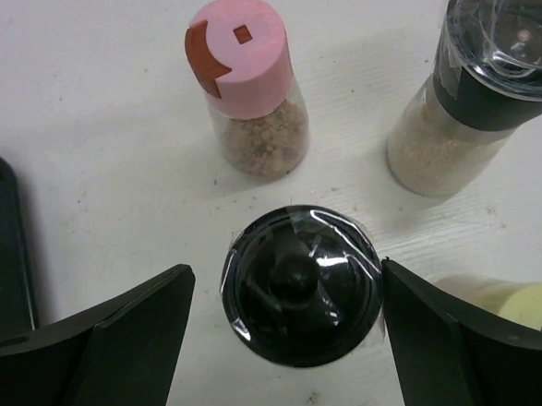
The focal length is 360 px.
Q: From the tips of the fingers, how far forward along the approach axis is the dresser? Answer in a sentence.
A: I can't answer that: there isn't a dresser in the photo.
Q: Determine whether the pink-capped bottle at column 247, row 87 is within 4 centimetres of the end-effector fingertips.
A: No.
